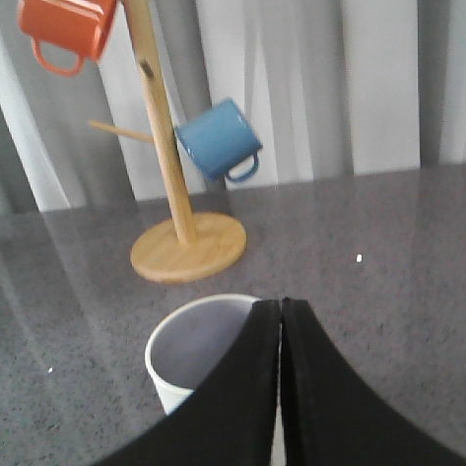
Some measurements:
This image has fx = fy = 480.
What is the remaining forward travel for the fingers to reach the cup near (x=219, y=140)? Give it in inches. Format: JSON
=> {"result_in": 14.6}
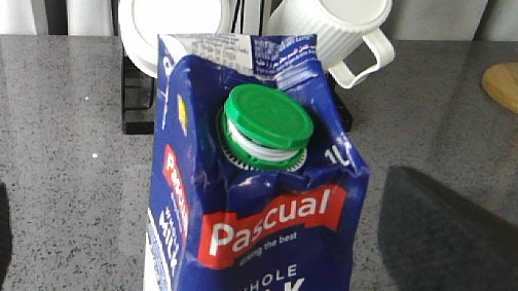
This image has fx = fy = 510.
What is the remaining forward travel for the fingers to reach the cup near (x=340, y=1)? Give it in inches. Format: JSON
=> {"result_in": 12.1}
